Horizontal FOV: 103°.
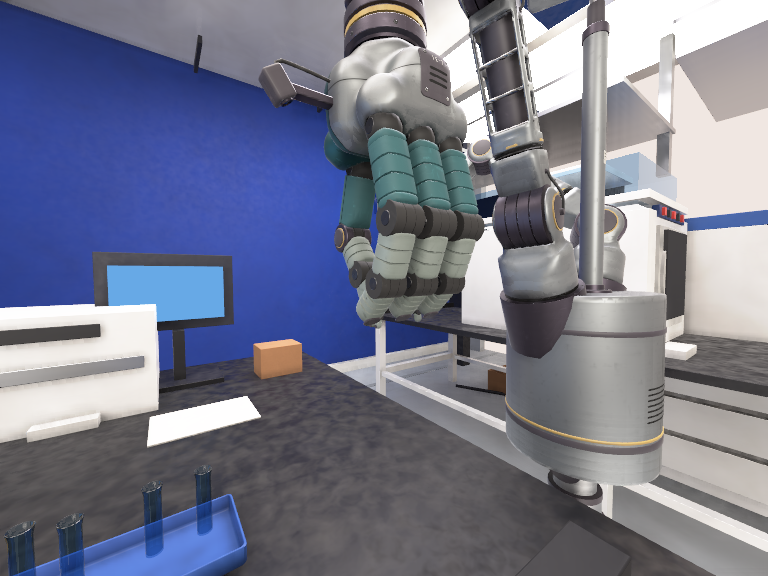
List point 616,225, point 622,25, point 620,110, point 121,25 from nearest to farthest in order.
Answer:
point 616,225 → point 620,110 → point 622,25 → point 121,25

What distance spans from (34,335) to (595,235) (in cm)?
149.8

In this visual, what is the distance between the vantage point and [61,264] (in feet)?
8.07

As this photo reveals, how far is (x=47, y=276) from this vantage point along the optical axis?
2.42 meters

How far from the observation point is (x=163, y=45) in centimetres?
267.7

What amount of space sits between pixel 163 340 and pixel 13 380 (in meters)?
2.32

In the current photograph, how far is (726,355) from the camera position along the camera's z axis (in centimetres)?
141.5

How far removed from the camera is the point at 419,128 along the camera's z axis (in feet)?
0.86

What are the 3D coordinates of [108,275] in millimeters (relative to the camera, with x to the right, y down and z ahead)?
(-1010, -46, 1125)

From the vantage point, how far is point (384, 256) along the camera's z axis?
240 millimetres

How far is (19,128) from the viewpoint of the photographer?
7.570 ft

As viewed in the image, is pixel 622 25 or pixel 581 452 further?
pixel 622 25

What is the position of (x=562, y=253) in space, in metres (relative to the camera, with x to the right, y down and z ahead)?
(0.383, -0.074, 0.659)

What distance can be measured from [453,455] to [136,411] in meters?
0.98

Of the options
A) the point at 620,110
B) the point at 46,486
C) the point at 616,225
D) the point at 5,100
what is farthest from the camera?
the point at 5,100

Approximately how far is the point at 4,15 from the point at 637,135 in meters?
4.72

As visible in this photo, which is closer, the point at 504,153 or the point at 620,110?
the point at 504,153

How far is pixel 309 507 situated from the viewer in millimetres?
582

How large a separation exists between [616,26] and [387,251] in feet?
9.90

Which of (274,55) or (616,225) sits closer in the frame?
(616,225)

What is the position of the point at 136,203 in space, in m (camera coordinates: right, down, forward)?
(-2.192, -0.748, 2.718)

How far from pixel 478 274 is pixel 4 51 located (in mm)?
3844

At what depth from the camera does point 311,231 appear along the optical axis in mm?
3672
